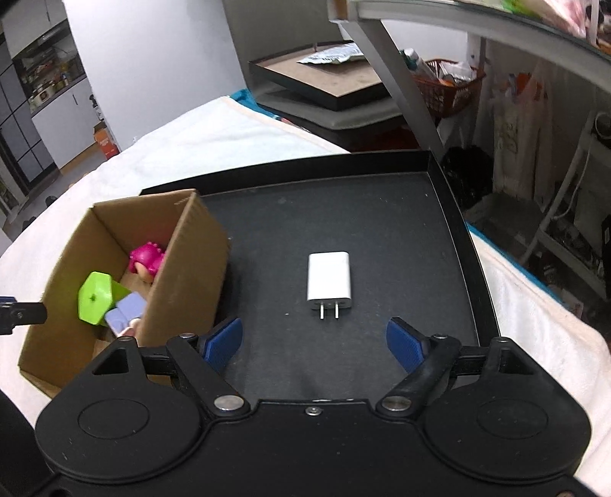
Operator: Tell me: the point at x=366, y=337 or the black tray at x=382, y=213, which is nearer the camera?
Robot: The point at x=366, y=337 is in front.
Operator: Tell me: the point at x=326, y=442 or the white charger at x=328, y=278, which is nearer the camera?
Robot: The point at x=326, y=442 is in front.
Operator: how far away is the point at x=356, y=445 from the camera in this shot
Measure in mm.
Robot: I'd estimate 45 mm.
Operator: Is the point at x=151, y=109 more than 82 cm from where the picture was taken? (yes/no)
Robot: Yes.
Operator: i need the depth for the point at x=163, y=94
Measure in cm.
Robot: The camera is 123.3 cm from the point at x=163, y=94.
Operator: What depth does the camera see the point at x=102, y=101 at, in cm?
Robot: 104.6 cm from the camera.
